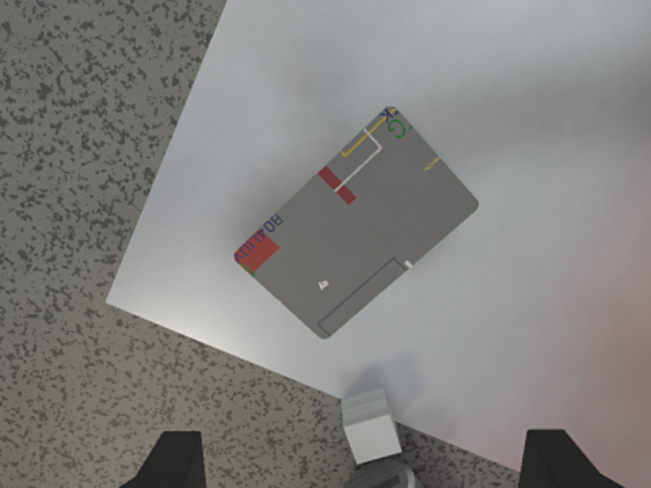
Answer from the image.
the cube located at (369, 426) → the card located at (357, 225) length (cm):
8.2
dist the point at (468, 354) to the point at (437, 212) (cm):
6.7
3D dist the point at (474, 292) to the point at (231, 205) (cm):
10.5
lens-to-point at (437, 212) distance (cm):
20.1
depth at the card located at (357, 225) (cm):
20.2
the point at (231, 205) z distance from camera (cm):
19.9
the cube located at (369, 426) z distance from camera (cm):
21.0
